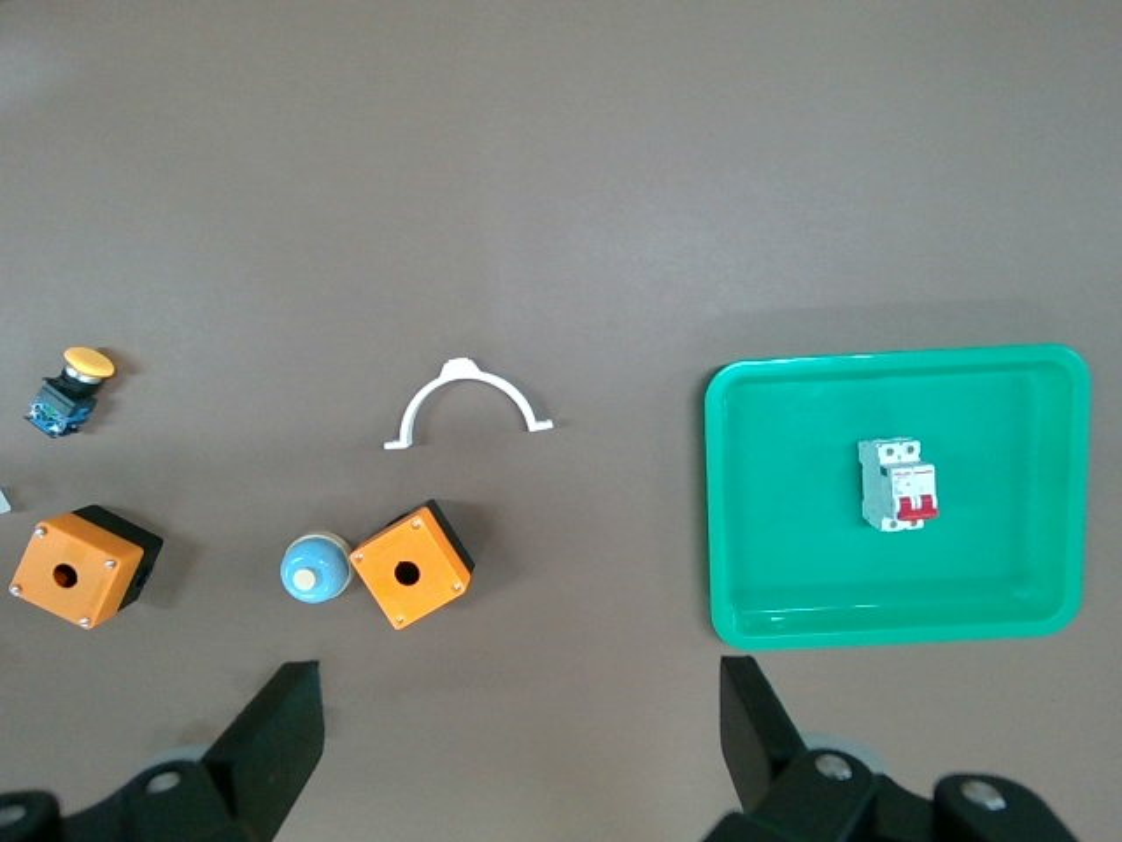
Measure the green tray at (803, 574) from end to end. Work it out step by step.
True span: about 32.8 cm
Endpoints: (708, 506), (1084, 488)
Apparent span = sqrt((1084 - 708)^2 + (506 - 488)^2) = 376 px
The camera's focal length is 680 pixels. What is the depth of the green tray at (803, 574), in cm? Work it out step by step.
Distance from the camera = focal length * true span / apparent span = 680 * 32.8 / 376 = 59.3 cm
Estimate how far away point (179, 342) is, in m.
0.61
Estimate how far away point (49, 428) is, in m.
0.59
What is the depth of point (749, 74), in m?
0.58
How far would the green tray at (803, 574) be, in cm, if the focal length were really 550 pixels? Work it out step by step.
Distance from the camera = focal length * true span / apparent span = 550 * 32.8 / 376 = 48.0 cm
